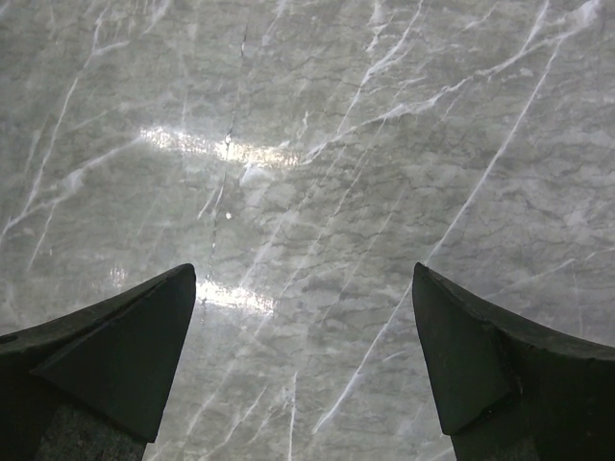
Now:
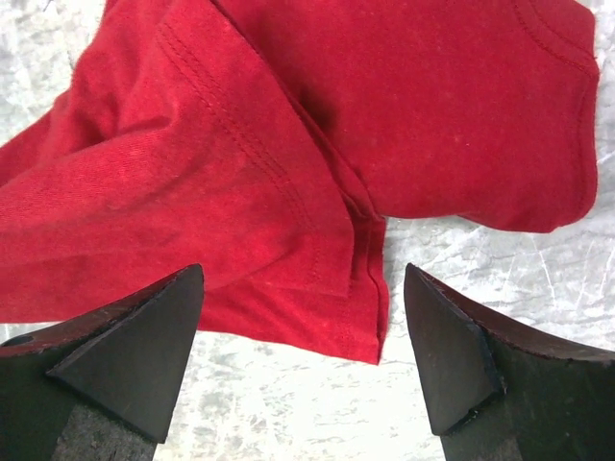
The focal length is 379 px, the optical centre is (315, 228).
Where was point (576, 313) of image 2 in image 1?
hidden
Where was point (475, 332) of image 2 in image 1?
on the gripper
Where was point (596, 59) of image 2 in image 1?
out of view
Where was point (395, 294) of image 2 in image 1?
hidden
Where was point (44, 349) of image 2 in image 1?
on the gripper
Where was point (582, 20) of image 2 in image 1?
out of view
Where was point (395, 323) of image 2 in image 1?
hidden
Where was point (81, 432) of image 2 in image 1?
on the gripper
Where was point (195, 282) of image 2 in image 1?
on the gripper
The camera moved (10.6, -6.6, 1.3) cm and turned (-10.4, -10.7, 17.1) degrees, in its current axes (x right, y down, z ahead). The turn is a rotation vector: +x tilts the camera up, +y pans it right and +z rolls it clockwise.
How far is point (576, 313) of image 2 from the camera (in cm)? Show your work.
In image 1: hidden, so can't triangulate
Depth by eye ≈ 21.7 cm
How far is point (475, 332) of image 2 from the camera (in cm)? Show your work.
In image 1: it moves with the camera, so can't triangulate
Depth by eye ≈ 8.2 cm
